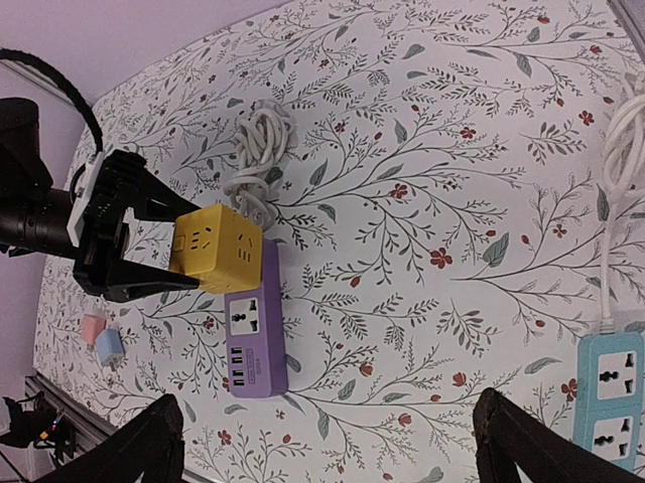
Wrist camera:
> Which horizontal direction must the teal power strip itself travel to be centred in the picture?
left
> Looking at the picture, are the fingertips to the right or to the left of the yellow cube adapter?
right
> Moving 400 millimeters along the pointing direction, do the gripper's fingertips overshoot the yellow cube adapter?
yes
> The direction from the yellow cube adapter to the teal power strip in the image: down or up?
down
